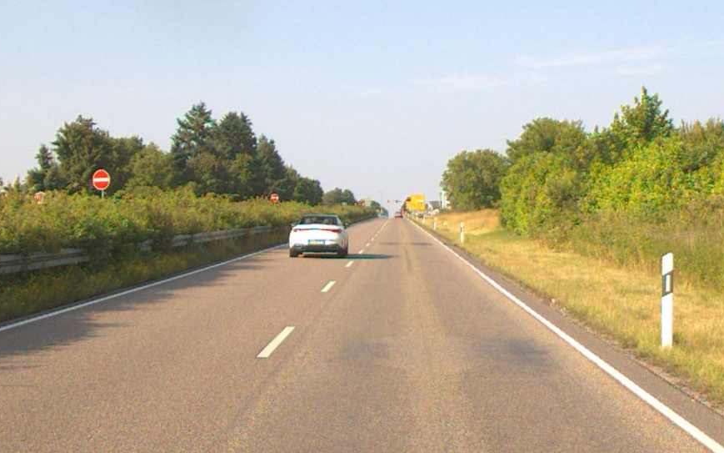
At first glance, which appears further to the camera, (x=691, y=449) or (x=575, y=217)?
(x=575, y=217)

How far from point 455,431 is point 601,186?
4955cm

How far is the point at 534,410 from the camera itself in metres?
10.7

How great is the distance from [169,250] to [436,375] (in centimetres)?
2320

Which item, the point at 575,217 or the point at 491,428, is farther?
the point at 575,217

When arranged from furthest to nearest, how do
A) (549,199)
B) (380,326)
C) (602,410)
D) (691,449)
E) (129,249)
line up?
1. (549,199)
2. (129,249)
3. (380,326)
4. (602,410)
5. (691,449)

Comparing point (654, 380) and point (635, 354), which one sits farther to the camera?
point (635, 354)

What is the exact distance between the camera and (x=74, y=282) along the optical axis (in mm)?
23678

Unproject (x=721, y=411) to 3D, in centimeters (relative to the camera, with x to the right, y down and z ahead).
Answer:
(287, 141, 1067)

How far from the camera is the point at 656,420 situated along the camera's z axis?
10.1 metres

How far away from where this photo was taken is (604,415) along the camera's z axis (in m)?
10.5

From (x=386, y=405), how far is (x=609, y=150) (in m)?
49.1

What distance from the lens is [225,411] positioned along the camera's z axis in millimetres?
10515

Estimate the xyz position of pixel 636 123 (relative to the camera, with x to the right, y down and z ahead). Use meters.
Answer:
(11.89, -4.27, 57.82)

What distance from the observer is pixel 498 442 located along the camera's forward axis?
918 centimetres

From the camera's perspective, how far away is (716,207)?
143 ft

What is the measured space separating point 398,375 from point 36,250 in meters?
11.4

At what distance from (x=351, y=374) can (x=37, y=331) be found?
239 inches

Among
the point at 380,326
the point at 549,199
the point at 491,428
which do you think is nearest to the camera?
the point at 491,428

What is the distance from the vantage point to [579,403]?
1109cm

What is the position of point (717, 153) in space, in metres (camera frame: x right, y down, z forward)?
(13.83, -2.67, 51.69)

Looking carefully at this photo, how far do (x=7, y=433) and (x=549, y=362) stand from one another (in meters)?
6.30

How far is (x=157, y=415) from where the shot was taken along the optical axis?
10.3m
